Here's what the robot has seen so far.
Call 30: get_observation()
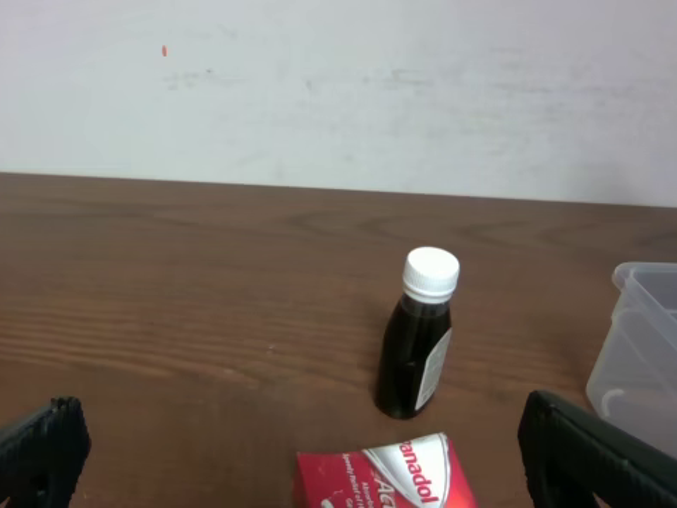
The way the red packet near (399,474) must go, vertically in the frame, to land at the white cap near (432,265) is up.
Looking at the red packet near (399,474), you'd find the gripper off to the left in this shot.
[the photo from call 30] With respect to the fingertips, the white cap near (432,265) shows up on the right side of the frame.
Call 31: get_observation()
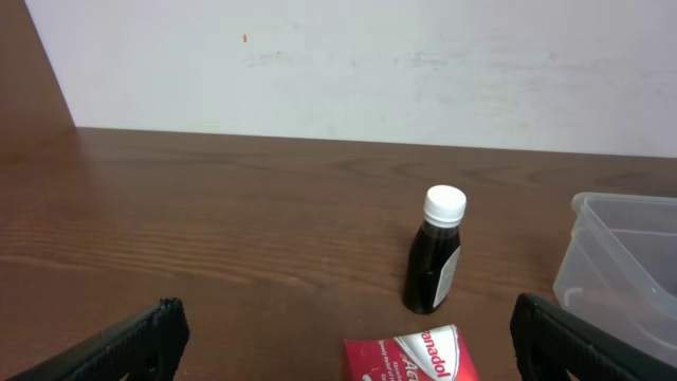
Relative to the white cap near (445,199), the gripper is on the left.
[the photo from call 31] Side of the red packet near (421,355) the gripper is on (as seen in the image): left
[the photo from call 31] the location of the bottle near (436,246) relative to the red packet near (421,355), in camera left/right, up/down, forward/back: 2.0 cm right, 6.7 cm up and 3.9 cm forward
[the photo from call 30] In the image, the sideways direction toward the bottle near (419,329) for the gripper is right.
